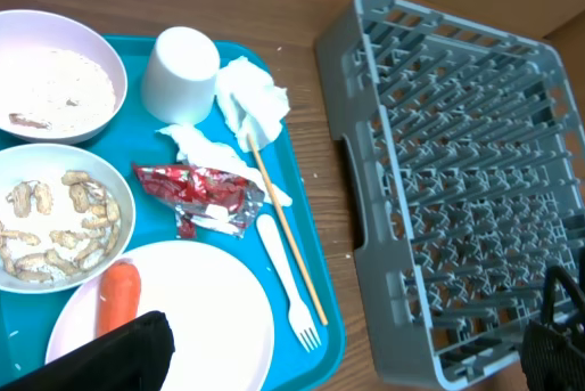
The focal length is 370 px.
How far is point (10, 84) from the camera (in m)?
0.328
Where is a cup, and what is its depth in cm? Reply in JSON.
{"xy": [179, 80], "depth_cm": 34.0}
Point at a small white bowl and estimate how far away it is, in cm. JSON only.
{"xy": [32, 161], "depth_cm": 30.2}
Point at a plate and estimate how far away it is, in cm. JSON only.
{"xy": [202, 286], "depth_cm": 37.4}
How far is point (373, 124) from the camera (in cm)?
46.6
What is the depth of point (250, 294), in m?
0.396
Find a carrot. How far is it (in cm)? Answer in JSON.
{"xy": [121, 285], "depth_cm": 31.2}
